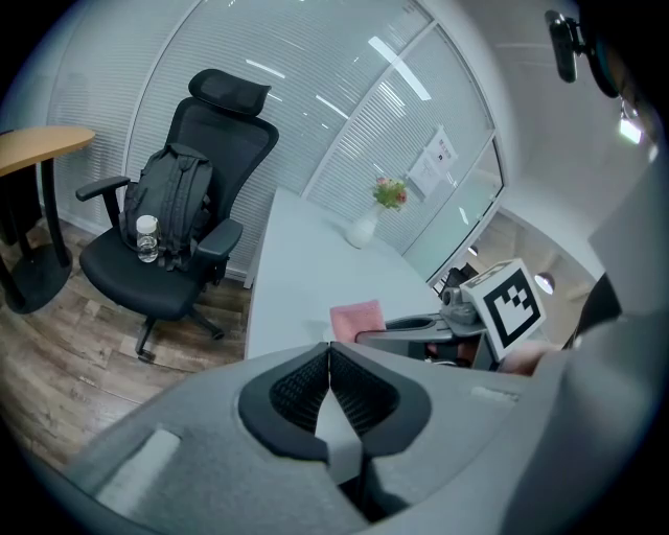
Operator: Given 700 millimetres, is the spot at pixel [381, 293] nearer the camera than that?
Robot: Yes.
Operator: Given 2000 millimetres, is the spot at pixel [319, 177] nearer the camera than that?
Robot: Yes.
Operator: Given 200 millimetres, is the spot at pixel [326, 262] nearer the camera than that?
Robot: No.
